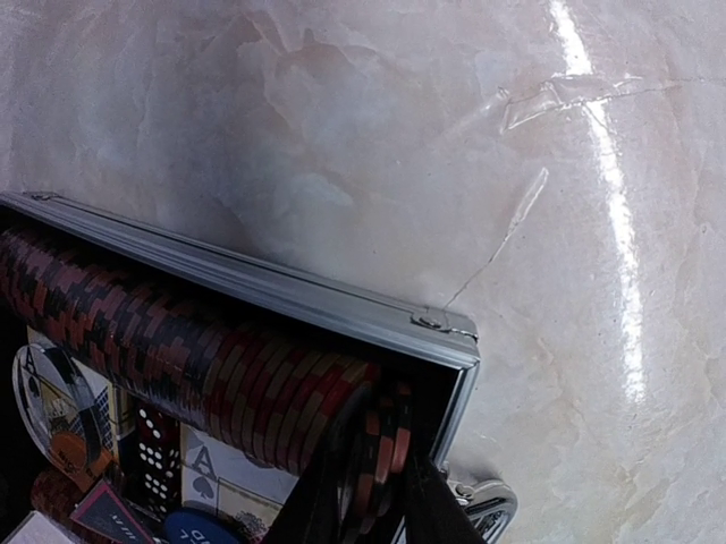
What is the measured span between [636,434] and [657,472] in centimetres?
2.5

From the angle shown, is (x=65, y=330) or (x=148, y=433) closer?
(x=65, y=330)

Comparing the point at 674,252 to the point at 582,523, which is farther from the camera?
the point at 582,523

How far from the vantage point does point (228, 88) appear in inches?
4.93

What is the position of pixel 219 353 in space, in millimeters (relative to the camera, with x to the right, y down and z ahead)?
(-38, 21, 98)

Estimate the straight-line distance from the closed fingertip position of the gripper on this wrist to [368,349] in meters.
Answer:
0.032

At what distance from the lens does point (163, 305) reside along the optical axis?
0.107 meters

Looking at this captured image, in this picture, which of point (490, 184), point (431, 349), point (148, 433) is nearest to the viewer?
point (431, 349)

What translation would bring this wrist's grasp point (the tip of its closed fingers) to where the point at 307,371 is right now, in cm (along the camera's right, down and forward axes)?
(-1.5, -2.6, 0.3)

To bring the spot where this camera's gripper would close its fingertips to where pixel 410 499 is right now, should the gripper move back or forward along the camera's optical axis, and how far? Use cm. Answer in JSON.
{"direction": "back", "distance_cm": 2.2}

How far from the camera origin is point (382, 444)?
0.288 ft

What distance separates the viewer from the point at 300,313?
98 millimetres

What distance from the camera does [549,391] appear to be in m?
0.120

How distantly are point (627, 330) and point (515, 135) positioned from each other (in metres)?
0.072

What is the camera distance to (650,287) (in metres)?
0.107

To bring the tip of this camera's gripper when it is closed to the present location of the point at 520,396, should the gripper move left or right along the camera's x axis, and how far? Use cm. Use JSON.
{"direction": "right", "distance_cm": 5.0}

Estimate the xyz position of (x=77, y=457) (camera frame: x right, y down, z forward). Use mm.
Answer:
(-127, 82, 132)

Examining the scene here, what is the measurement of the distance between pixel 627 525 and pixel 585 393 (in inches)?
3.02

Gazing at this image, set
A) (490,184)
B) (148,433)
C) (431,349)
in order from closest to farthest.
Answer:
(431,349)
(490,184)
(148,433)

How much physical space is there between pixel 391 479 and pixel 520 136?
3.94 inches

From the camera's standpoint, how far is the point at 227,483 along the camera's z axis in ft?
0.406

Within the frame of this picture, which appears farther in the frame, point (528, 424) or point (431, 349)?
point (528, 424)

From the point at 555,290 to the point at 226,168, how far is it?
0.380ft

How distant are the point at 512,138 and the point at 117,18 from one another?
0.569 ft

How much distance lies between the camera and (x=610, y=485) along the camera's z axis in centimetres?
12.0

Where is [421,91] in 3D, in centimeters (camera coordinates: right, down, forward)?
(1.7, -5.5, 11.2)

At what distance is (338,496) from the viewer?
79 mm
